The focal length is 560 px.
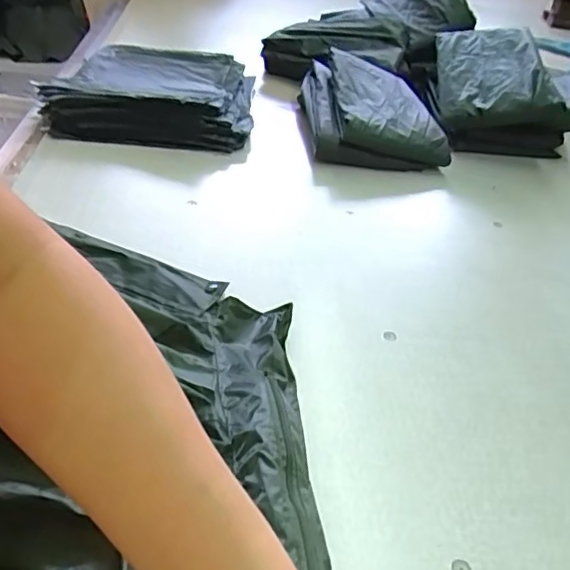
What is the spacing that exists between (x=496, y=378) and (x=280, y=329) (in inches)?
8.79

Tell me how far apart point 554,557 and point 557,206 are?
618mm

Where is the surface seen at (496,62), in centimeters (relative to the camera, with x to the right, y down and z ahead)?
(39.5, -41.5, 103.7)

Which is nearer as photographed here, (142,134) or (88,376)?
(88,376)

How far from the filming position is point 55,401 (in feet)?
0.794

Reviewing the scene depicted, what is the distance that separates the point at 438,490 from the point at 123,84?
89.4cm

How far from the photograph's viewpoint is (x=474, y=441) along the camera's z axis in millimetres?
496

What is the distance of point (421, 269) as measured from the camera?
2.288ft

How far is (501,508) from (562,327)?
0.282m

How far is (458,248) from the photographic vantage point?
0.738 meters

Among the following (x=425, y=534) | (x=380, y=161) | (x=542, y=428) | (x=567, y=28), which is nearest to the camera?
(x=425, y=534)

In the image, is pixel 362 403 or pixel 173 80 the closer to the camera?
pixel 362 403

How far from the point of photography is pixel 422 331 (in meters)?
0.607

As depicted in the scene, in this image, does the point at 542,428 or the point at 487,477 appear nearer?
the point at 487,477

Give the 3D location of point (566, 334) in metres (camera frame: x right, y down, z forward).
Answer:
(0.323, 0.057, 0.638)

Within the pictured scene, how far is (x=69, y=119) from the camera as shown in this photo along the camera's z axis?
0.843 m

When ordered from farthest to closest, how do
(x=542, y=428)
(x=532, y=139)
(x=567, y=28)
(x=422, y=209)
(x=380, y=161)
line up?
(x=567, y=28), (x=532, y=139), (x=380, y=161), (x=422, y=209), (x=542, y=428)

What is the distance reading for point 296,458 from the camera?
0.410 meters

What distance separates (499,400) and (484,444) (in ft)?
0.199

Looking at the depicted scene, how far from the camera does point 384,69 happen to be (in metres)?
1.084

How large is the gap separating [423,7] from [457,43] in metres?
0.205

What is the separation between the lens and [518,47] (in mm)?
1045

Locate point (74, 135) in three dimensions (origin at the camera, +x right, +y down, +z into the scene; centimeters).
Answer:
(-32.2, -22.9, 85.0)
